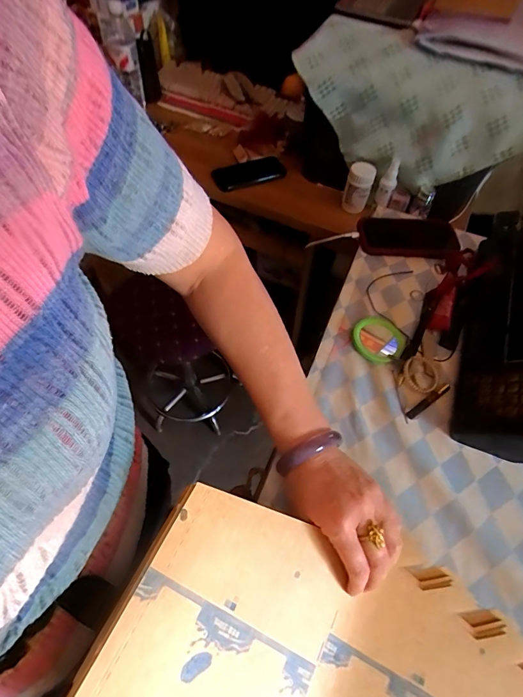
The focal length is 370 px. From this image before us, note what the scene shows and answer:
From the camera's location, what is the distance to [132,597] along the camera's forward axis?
0.246 metres

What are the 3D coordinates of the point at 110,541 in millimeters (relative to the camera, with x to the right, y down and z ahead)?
(-128, 164, 319)

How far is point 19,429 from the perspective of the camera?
155 millimetres

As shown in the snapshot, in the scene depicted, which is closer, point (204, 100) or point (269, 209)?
point (269, 209)

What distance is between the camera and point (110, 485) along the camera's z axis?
0.938ft

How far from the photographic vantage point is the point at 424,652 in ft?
1.027

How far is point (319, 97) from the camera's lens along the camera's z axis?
2.604 feet

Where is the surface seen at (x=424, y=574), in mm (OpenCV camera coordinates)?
(152, 210, 349)

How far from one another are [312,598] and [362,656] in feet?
0.203

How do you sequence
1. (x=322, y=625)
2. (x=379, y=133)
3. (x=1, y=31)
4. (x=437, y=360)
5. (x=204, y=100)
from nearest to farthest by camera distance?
(x=1, y=31) → (x=322, y=625) → (x=437, y=360) → (x=379, y=133) → (x=204, y=100)

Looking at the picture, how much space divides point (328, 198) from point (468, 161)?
29.9cm

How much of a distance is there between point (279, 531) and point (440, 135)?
2.558ft

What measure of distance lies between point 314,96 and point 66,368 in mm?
860

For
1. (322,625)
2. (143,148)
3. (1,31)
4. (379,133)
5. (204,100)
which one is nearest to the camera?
(1,31)

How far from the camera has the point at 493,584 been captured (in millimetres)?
350

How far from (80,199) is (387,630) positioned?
40.0 centimetres

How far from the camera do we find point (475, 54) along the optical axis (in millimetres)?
702

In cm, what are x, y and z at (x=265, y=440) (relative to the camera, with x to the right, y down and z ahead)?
(1.2, 32.5, 132.6)

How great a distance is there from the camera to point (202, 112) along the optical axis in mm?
1160

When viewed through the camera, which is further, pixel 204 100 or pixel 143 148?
pixel 204 100

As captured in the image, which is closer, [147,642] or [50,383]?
[50,383]

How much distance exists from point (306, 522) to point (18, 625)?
211 millimetres

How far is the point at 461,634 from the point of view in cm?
32.3
